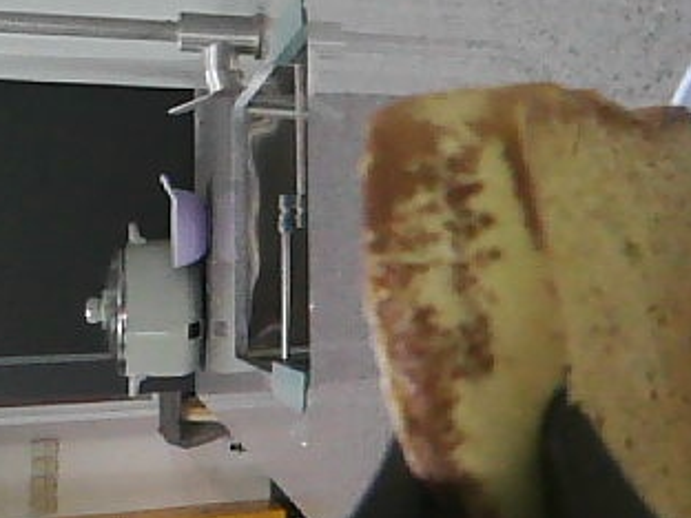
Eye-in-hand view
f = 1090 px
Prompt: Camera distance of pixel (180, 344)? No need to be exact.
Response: 193 centimeters.

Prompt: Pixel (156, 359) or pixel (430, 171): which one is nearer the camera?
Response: Pixel (430, 171).

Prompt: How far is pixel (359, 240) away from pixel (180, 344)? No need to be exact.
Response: 122 centimeters.

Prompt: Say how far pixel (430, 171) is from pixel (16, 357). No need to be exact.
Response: 207 centimeters.

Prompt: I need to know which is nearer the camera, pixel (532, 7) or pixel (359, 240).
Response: Pixel (532, 7).

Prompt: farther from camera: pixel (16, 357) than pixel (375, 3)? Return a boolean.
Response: True

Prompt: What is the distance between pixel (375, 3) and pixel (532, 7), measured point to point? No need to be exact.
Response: 28 centimeters.

